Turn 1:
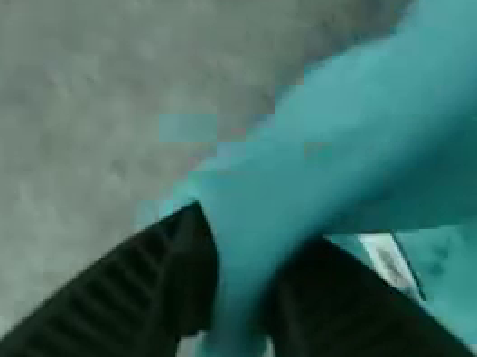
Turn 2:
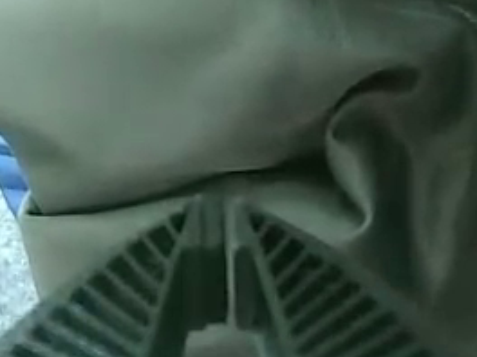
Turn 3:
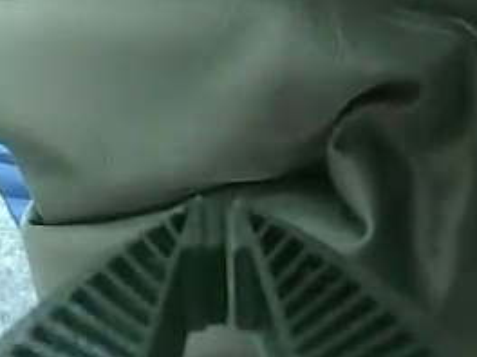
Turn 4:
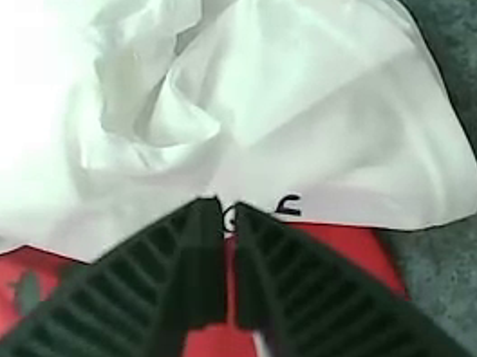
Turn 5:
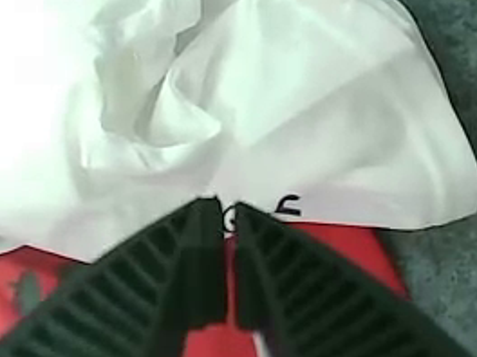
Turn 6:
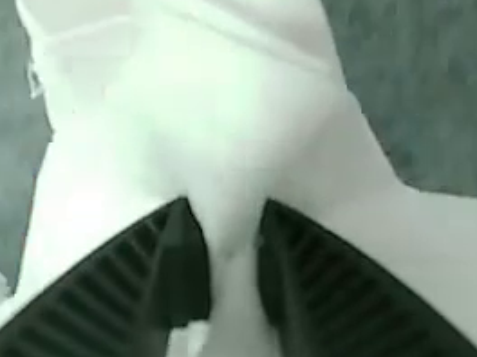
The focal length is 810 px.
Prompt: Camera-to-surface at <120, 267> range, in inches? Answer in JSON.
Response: {"answer_in": 4.6}

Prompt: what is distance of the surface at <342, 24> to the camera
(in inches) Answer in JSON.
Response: {"answer_in": 10.7}

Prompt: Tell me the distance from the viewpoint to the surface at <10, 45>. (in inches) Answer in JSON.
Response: {"answer_in": 12.3}

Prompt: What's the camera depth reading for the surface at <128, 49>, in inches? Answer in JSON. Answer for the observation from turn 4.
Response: {"answer_in": 10.4}

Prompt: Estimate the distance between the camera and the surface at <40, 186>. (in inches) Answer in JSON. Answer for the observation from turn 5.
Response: {"answer_in": 10.5}

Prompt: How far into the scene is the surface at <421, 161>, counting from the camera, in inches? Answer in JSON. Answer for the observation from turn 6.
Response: {"answer_in": 10.5}

